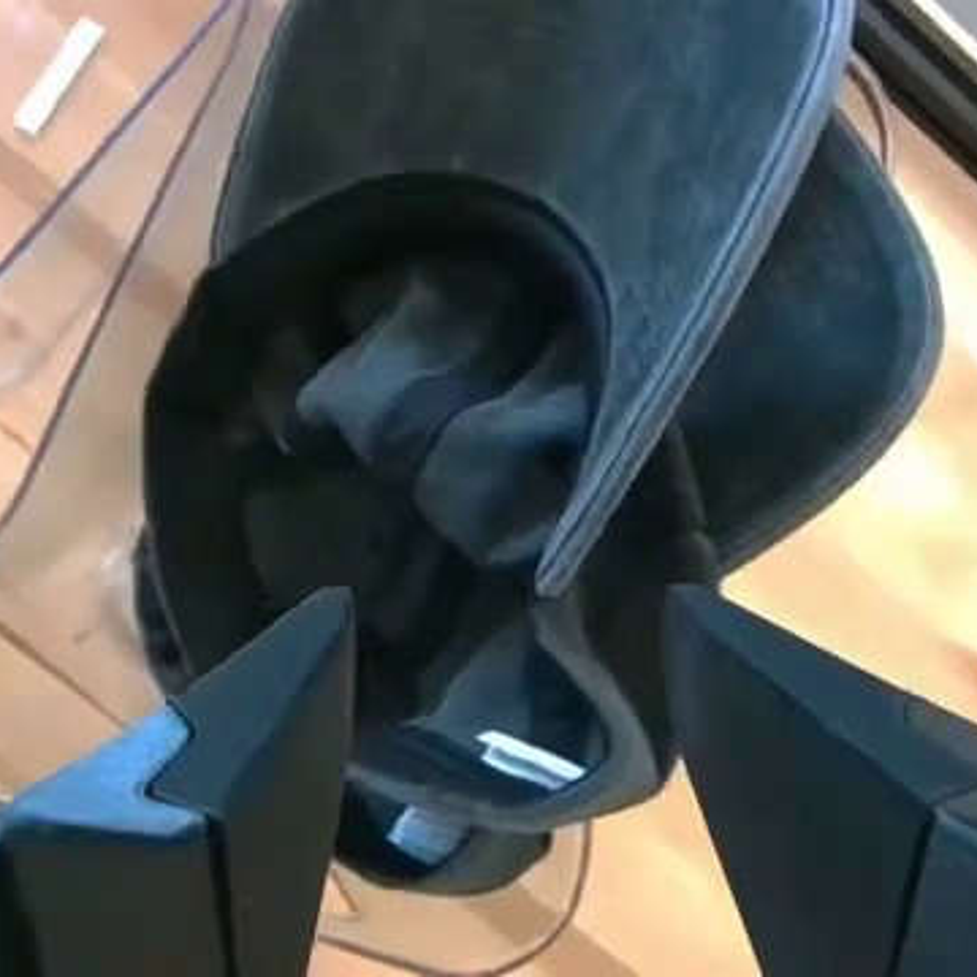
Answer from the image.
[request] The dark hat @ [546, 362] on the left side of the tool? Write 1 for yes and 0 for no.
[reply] 0
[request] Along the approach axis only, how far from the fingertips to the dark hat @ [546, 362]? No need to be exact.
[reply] 15 cm along the approach axis.
